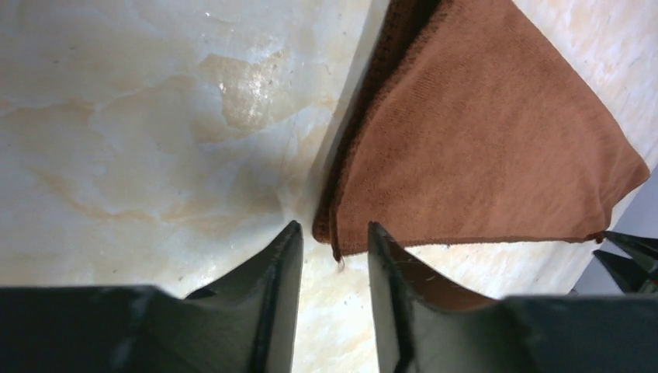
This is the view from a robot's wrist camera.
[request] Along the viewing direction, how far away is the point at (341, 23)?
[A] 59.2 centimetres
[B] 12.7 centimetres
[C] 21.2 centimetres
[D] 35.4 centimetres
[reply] [B] 12.7 centimetres
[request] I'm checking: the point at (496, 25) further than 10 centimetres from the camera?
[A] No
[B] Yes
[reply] [B] Yes
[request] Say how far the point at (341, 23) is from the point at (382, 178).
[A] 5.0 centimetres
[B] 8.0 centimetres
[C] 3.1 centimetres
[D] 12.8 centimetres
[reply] [B] 8.0 centimetres
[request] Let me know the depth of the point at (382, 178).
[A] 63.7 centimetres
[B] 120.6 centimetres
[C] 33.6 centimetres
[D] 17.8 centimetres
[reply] [D] 17.8 centimetres
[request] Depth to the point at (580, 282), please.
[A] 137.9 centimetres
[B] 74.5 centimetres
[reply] [B] 74.5 centimetres
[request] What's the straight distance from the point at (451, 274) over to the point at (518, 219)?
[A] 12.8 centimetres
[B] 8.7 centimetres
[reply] [B] 8.7 centimetres
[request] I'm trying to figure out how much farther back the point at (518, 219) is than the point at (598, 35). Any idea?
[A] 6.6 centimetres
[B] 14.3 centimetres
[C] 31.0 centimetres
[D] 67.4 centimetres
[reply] [A] 6.6 centimetres
